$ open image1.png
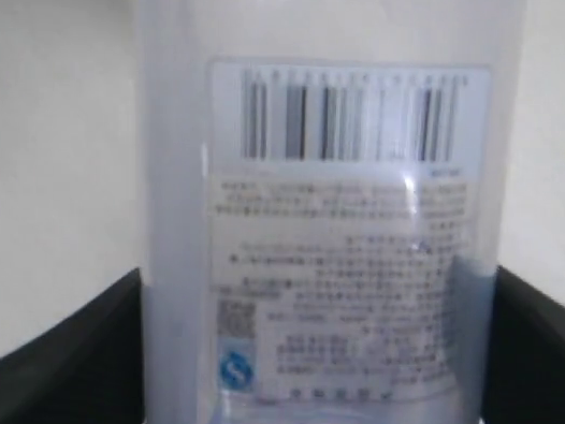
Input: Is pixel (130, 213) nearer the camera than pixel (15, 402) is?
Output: no
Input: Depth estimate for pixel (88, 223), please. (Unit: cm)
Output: 26.8
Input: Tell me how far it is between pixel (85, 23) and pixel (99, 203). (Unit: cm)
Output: 8.8
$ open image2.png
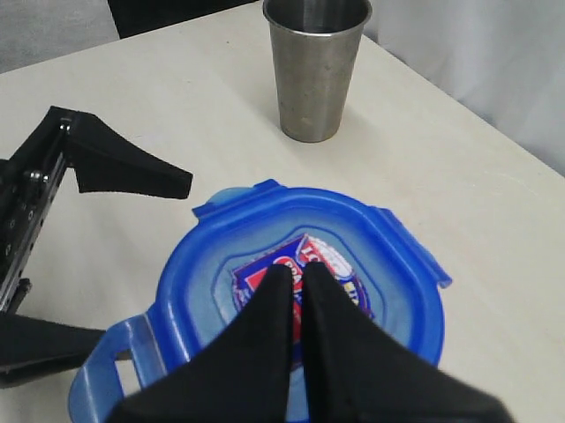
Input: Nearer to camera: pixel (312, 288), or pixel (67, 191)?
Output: pixel (312, 288)
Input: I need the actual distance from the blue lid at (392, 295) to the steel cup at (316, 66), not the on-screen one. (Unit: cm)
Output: 27.5
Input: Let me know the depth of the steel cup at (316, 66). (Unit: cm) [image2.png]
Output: 37.4
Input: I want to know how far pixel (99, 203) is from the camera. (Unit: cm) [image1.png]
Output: 26.6
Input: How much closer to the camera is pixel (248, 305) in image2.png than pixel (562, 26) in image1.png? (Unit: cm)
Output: 14.4
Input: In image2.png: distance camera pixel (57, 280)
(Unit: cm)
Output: 34.1
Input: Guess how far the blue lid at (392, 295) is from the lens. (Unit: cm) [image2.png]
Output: 13.8
